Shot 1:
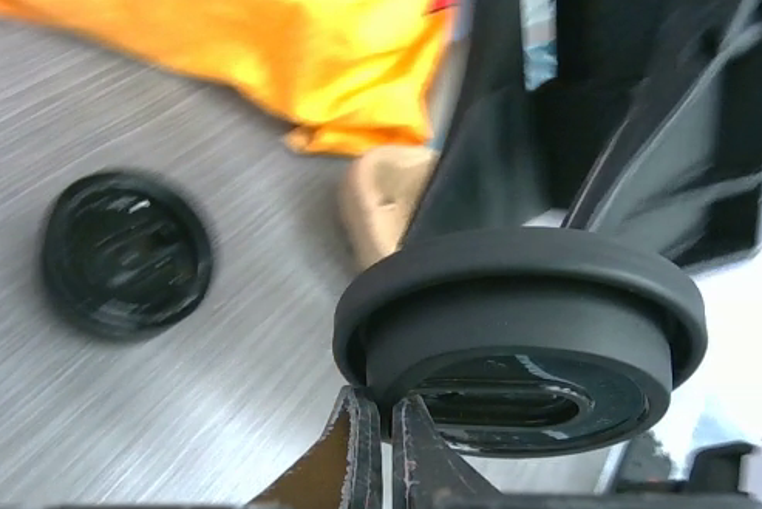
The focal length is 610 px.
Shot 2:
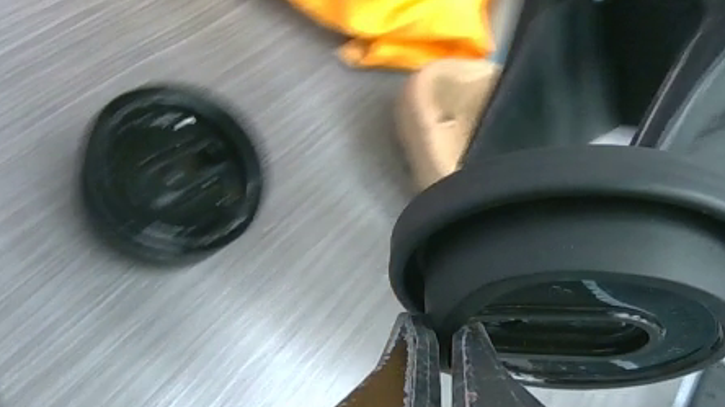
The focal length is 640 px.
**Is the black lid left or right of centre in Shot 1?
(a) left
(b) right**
a

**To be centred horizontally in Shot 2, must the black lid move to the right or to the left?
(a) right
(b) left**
a

